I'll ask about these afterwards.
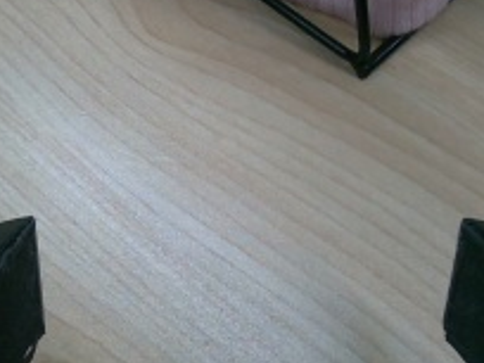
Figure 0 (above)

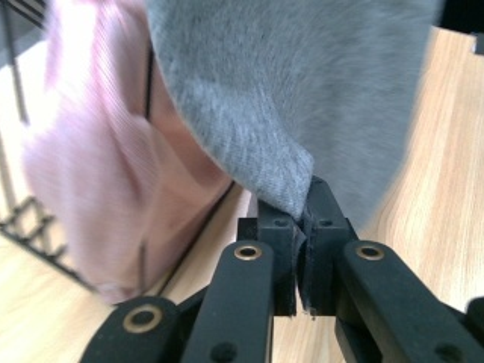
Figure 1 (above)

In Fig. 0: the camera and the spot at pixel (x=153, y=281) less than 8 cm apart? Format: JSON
{"value": false}
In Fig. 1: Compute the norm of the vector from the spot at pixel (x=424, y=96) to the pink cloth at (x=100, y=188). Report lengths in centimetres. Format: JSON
{"value_cm": 36.0}
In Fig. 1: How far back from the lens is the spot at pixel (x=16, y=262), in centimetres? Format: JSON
{"value_cm": 27.7}
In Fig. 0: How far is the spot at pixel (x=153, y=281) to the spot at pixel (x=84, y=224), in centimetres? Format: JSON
{"value_cm": 2.5}
